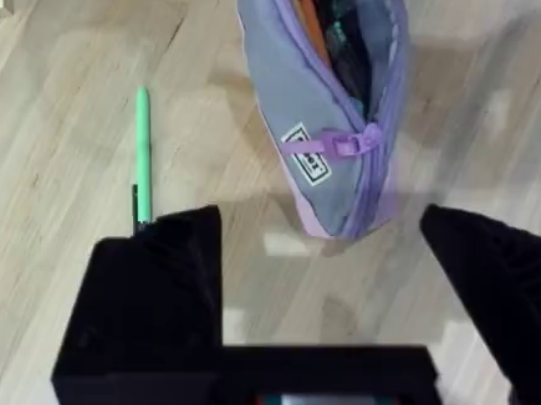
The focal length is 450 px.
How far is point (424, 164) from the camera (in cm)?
33.6
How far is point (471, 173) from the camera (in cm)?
33.0
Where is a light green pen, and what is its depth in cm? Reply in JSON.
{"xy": [143, 102], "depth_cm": 37.7}
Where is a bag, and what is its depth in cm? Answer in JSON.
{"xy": [323, 15], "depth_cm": 33.6}
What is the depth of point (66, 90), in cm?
39.8
